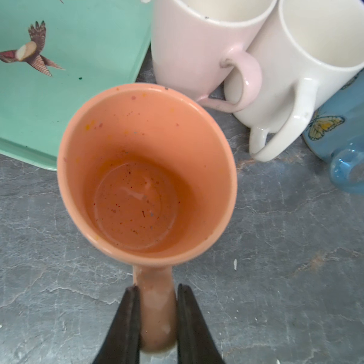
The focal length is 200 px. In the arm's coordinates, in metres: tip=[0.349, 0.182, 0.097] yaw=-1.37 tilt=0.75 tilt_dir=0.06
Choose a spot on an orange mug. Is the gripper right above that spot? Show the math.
Orange mug: at (147, 176)
Spot straight below the gripper: (159, 297)
Gap right in the image ≈ -0.004 m
Gap up in the image ≈ 0.072 m
Image right, in the arm's axes = (cos(yaw), sin(yaw)) = (cos(-1.37), sin(-1.37)) = (0.199, -0.980)
Image up, in the arm's axes = (-sin(yaw), cos(yaw)) = (0.980, 0.199)
Move = gap right * image right + gap up * image up = -0.004 * (0.199, -0.980) + 0.072 * (0.980, 0.199) = (0.070, 0.018) m
New position = tip + move = (0.349, 0.182) + (0.070, 0.018) = (0.419, 0.200) m
Length of the move = sqrt(0.070^2 + 0.018^2) = 0.072 m
Lined up (within 0.02 m)? 0.072 >= 0.02, so no
